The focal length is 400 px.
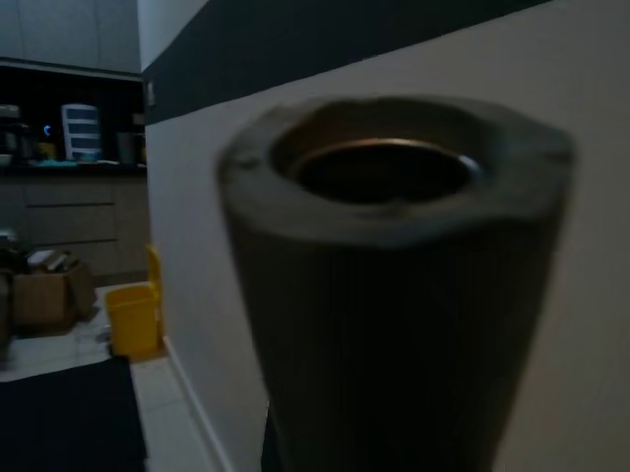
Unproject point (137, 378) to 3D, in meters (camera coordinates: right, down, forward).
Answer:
(-0.683, 0.550, 1.522)

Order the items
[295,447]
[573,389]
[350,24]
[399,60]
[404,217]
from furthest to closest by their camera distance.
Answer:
[350,24]
[399,60]
[573,389]
[404,217]
[295,447]

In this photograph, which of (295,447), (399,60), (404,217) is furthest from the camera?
(399,60)

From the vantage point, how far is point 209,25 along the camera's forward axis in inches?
34.89

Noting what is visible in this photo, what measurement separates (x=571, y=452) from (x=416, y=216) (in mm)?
286

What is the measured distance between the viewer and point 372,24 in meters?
0.424

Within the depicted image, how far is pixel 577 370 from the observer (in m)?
0.282

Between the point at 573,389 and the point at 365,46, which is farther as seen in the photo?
the point at 365,46

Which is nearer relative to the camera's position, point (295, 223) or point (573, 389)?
point (295, 223)

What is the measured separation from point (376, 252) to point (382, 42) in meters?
0.375

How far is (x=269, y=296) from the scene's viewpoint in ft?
0.377

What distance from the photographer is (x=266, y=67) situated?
653mm

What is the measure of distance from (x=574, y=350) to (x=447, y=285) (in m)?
0.233

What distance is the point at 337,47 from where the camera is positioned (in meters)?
0.481

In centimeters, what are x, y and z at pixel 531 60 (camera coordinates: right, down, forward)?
(15.3, -12.4, 28.6)

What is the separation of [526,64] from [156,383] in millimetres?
1562

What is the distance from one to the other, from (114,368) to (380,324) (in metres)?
1.755

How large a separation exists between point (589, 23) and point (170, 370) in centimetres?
164.9

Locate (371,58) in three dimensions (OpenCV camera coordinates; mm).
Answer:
(59, -189, 430)

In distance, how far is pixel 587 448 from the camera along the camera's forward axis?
0.283 metres

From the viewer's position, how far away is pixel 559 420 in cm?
29.6

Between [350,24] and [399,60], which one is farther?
[350,24]

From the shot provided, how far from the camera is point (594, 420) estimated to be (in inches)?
10.93
